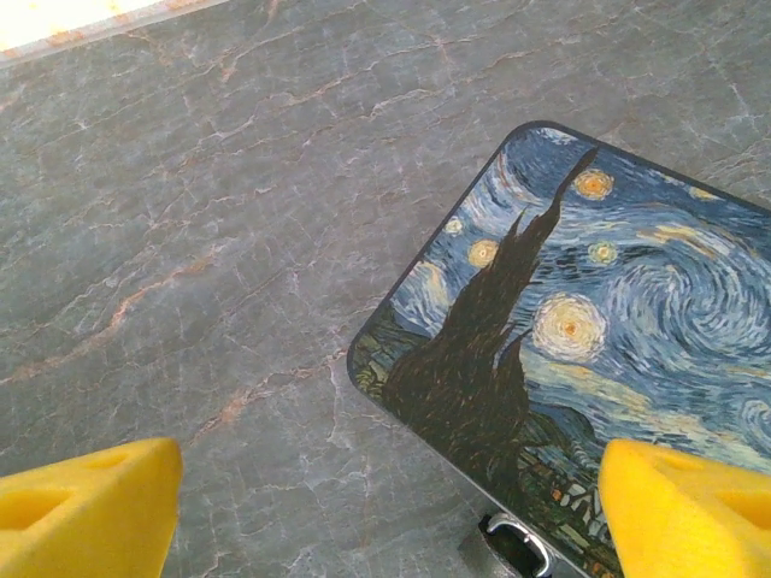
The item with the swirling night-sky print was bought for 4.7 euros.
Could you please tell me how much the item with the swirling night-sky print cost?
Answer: 4.7 euros
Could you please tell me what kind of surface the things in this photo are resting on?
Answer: A grey, marble-like veined surface
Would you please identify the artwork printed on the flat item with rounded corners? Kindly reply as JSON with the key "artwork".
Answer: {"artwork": "The Starry Night by Vincent van Gogh"}
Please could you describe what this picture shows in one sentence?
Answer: Between two yellow gripper fingers, a rounded-corner item printed with Van Gogh's The Starry Night lies on a grey veined surface, with a shiny metal piece near its lower edge.
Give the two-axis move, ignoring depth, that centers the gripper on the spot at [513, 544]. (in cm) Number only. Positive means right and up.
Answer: [+4.7, -9.7]
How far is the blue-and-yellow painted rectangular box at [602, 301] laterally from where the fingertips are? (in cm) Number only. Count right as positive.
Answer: +7.0
